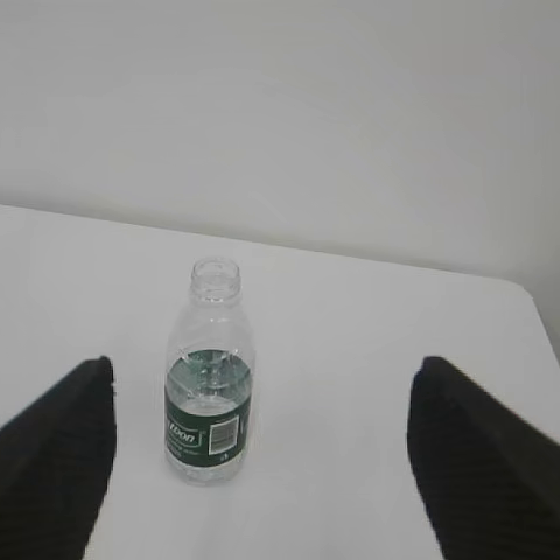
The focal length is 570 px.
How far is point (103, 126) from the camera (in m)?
0.654
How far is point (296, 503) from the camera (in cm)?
41.4
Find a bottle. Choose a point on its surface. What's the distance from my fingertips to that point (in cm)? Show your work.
Where the fingertips would meet: at (259, 379), depth ≈ 12.1 cm
Bottle: at (211, 349), depth ≈ 35.6 cm
Ahead = object depth − fingertip depth = 35.6 − 12.1 = 23.5 cm
Right of the fingertips ≈ -3.2 cm
Down from the fingertips ≈ 3.0 cm
Distance = √(ahead² + right² + down²) = √(23.5² + (-3.2)² + 3.0²) = 23.9 cm
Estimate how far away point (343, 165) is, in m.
0.640
